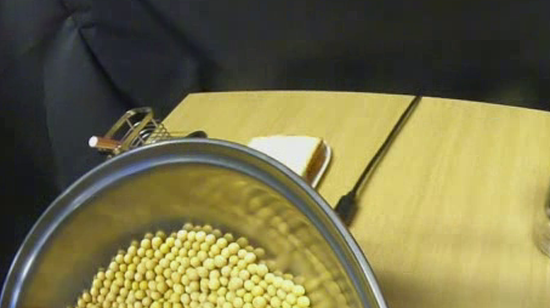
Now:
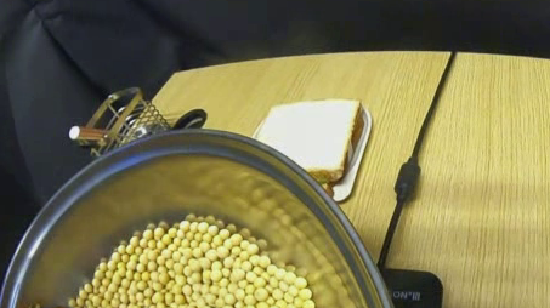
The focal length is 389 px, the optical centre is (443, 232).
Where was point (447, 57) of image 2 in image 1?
[410, 100]
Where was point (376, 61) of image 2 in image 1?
[351, 100]
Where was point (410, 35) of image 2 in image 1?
[383, 78]
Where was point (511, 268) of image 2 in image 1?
[414, 295]
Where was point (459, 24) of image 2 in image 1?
[426, 70]
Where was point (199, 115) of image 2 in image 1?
[200, 136]
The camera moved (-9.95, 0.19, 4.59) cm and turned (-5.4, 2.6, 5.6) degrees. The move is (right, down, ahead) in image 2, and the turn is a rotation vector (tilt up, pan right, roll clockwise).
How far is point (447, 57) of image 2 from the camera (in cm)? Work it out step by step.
Match in image 1: (410, 100)
Lens distortion: too large to triangulate
Estimated depth: about 48.3 cm
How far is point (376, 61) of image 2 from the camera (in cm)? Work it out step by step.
Match in image 1: (351, 100)
Lens distortion: too large to triangulate
Estimated depth: about 48.8 cm
